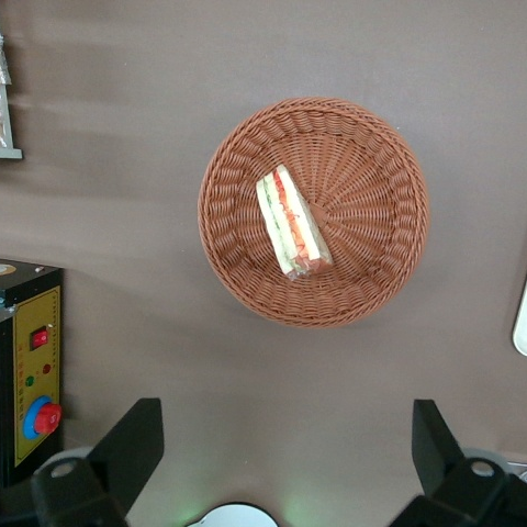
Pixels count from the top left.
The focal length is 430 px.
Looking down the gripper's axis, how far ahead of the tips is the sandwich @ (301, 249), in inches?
Close to 13.0 inches.

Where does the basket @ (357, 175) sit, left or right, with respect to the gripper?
right

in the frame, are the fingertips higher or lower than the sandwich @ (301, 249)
The fingertips are lower in the frame.

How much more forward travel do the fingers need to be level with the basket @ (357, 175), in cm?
The basket @ (357, 175): 42.7 centimeters.

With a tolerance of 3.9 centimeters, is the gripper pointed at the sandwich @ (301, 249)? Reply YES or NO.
YES

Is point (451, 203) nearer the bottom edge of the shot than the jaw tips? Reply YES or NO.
NO.

